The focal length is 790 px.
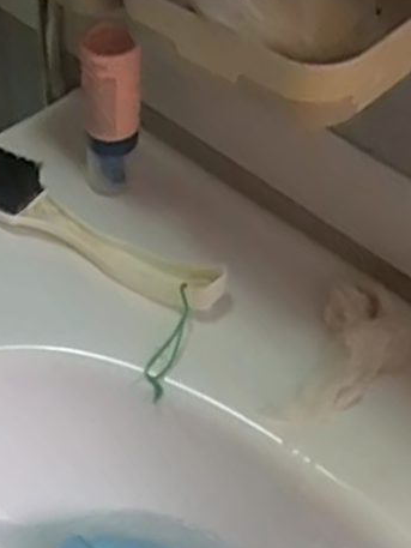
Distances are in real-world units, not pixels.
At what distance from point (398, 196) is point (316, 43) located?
0.235 meters

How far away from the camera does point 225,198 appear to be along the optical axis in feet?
1.743

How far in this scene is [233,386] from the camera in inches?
17.66

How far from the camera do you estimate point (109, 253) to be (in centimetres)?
50.3

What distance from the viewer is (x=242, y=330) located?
0.473m

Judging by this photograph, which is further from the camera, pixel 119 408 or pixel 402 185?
pixel 402 185

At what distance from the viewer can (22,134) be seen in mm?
575

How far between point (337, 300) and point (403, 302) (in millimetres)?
37

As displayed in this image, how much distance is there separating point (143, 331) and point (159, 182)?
0.103m

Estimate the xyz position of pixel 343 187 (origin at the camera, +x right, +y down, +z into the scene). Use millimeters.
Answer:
(90, -55, 555)

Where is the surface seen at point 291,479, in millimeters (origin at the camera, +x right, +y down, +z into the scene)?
(47, 113, 427)

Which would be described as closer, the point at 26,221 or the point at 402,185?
the point at 26,221

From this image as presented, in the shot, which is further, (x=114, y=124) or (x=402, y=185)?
(x=402, y=185)

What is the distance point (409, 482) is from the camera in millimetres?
425

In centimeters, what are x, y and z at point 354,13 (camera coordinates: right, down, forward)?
(6.0, -10.5, 35.5)

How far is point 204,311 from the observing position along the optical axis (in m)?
0.476

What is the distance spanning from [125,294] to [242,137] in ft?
0.433

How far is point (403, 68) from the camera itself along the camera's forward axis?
13.86 inches

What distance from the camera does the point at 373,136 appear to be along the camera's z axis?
453 mm

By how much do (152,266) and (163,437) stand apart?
0.107 metres

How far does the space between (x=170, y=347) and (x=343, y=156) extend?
18.0cm
